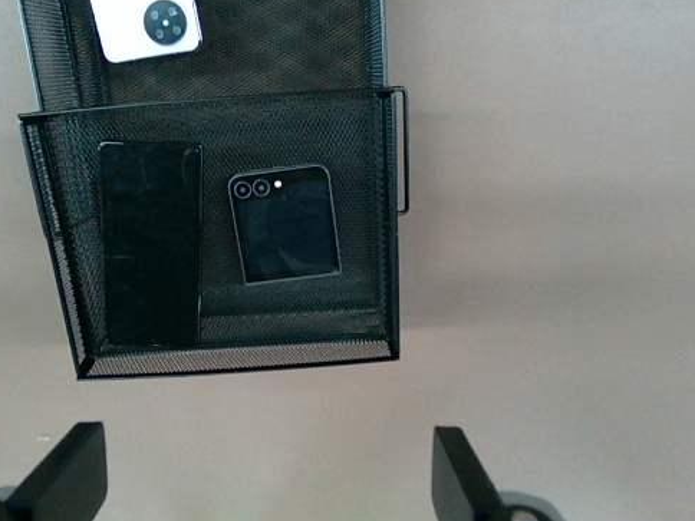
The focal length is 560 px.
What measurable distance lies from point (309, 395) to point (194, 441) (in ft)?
0.459

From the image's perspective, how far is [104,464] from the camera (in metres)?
0.155

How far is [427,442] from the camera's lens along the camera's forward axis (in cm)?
63.4

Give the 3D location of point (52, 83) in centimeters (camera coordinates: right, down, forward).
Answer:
(-21.6, -12.9, 38.7)

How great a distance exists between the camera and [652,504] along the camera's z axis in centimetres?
68.5

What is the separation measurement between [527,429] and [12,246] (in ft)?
1.900

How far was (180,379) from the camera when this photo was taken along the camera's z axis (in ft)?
1.924

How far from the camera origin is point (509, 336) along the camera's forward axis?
59.8cm

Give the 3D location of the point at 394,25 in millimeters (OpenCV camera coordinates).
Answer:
(41, -209, 488)

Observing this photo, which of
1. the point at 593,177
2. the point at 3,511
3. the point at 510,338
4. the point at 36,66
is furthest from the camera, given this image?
the point at 510,338

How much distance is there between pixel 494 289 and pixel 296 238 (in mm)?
229

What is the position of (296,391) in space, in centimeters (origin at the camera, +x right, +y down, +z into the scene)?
(-5.6, 14.0, 60.1)

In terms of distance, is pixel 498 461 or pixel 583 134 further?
pixel 498 461

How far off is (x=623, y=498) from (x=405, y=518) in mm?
256

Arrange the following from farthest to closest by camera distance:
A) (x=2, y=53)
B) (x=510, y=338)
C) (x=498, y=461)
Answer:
1. (x=498, y=461)
2. (x=510, y=338)
3. (x=2, y=53)

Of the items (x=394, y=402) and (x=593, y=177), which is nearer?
(x=593, y=177)

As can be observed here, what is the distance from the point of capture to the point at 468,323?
0.589 metres

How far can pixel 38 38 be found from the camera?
1.207ft

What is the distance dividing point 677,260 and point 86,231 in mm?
563

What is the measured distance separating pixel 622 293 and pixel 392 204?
0.322m

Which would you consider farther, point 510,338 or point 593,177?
point 510,338

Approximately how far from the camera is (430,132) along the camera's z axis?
0.522 meters

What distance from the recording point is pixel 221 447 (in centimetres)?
61.8
